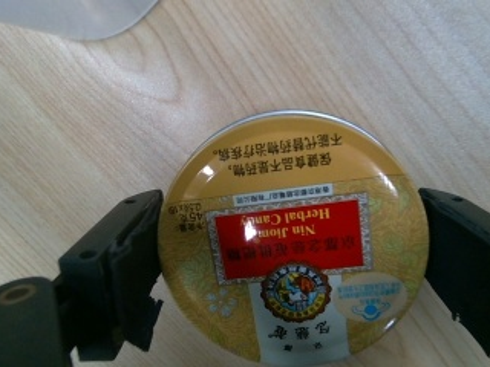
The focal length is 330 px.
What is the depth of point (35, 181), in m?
0.111
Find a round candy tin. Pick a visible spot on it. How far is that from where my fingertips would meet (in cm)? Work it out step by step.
Where the fingertips would meet: at (287, 202), depth: about 11.2 cm
Round candy tin: at (294, 234), depth: about 7.2 cm
Forward = object depth - fingertip depth = 7.2 - 11.2 = -4.0 cm
Right of the fingertips: about -0.2 cm
Down from the fingertips: about 0.4 cm
Straight-line distance = sqrt(forward^2 + right^2 + down^2) = sqrt((-4.0)^2 + (-0.2)^2 + 0.4^2) = 4.0 cm
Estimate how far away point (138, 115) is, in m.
0.103
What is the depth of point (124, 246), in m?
0.067
